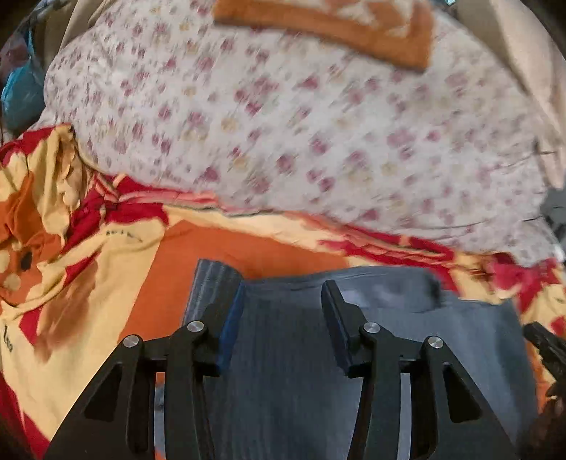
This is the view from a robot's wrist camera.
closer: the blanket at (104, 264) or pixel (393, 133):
The blanket at (104, 264)
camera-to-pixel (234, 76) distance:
291 millimetres
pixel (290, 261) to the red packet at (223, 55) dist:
Not in frame
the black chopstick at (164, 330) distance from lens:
Black chopstick not found
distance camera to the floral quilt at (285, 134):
311 millimetres
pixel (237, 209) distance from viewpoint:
334 millimetres
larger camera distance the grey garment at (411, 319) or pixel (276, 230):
Pixel (276, 230)
